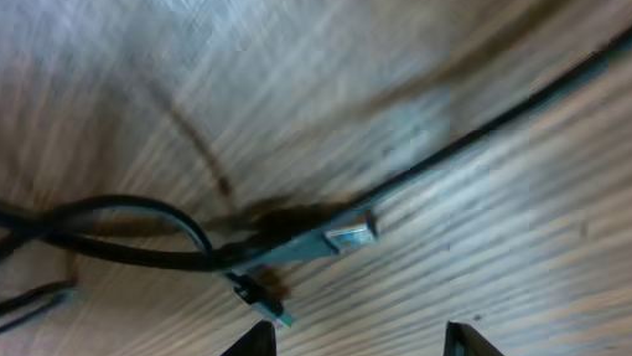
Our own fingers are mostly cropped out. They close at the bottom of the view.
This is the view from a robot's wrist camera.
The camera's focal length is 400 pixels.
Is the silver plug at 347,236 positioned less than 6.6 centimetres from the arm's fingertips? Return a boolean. true
